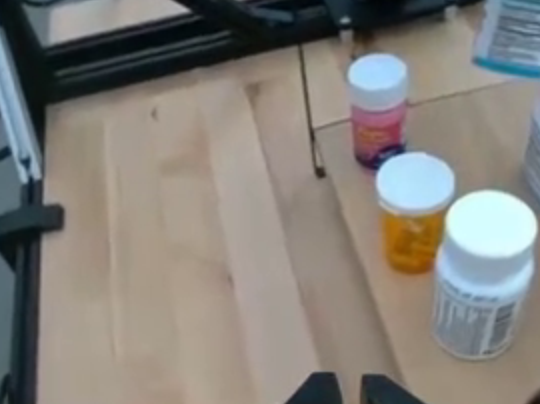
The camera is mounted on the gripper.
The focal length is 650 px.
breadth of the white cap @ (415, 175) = 4 cm
